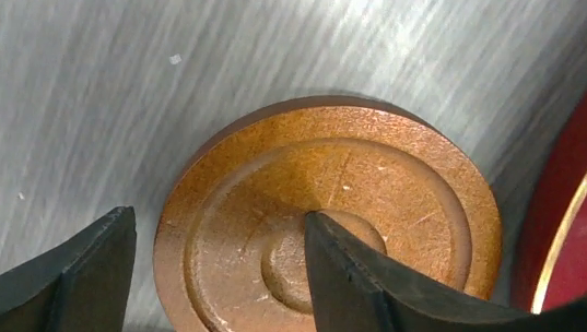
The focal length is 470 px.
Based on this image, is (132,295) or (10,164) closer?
(10,164)

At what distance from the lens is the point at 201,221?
14.3 cm

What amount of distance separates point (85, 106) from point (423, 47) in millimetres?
100

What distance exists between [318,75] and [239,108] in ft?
0.081

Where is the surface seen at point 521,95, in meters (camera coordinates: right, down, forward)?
(0.066, -0.021, 0.148)

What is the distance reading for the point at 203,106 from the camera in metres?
0.139

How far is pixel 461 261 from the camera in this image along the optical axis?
0.157m

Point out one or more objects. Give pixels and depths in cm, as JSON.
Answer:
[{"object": "coaster", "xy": [375, 172], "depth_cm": 14.3}]

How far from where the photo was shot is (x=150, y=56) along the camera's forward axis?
131mm

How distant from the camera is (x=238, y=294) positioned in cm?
15.5

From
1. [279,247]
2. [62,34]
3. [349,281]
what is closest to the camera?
[349,281]

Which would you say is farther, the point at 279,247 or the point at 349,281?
the point at 279,247

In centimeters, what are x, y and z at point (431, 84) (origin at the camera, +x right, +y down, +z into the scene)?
(3.9, -2.4, 14.4)

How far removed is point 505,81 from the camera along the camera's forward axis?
0.146 meters

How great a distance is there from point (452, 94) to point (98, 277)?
0.361 ft

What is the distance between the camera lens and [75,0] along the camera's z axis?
0.402 ft

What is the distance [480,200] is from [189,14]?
100mm

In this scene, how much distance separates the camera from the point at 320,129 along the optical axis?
5.22 inches
